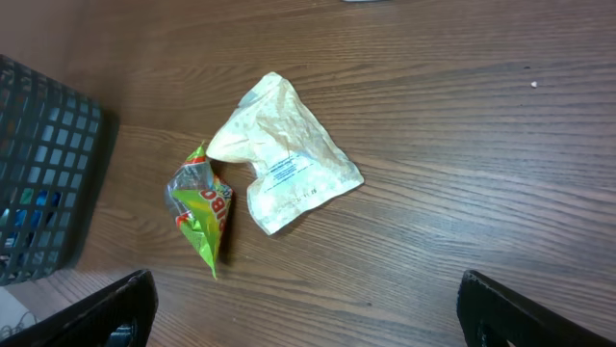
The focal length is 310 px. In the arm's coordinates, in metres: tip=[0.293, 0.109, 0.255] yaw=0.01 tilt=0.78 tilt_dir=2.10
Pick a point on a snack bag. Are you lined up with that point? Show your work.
Snack bag: at (197, 193)
Spot straight below the gripper: (418, 257)
Error right in the image ≈ -0.263 m
Error up in the image ≈ 0.078 m
Image right, in the arm's axes = (cos(yaw), sin(yaw)) = (cos(0.01), sin(0.01)) = (1.000, 0.010)
Image up, in the arm's axes = (-sin(yaw), cos(yaw)) = (-0.010, 1.000)
Move = error right * image right + error up * image up = -0.263 * (1.000, 0.010) + 0.078 * (-0.010, 1.000) = (-0.264, 0.075) m
Target = tip + move = (0.293, 0.109) + (-0.264, 0.075) = (0.029, 0.184) m
Distance to move = sqrt((-0.264)^2 + 0.075^2) = 0.274 m
Lined up (within 0.02 m)? 0.274 >= 0.02, so no
